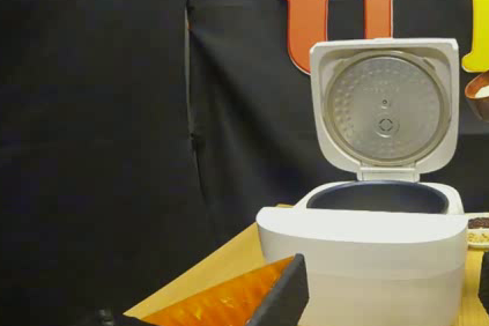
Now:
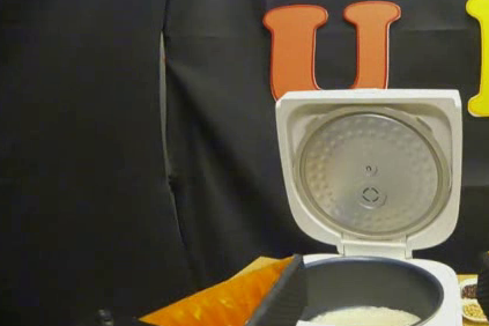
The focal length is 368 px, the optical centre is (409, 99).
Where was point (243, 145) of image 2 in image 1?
[261, 100]
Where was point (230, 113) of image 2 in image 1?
[250, 73]
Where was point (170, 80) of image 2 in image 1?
[194, 46]
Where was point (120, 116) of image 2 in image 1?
[148, 78]
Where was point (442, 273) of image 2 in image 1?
[446, 191]
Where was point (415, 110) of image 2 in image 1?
[422, 53]
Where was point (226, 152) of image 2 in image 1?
[246, 109]
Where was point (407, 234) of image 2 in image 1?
[416, 158]
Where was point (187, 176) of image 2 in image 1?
[209, 133]
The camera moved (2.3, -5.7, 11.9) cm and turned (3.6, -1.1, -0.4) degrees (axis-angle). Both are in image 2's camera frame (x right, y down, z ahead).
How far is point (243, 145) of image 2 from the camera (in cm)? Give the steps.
In image 1: (261, 100)
Lens distortion: too large to triangulate
Depth ≈ 78.9 cm
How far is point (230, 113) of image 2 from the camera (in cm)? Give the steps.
In image 1: (250, 73)
Lens distortion: too large to triangulate
Depth ≈ 79.2 cm
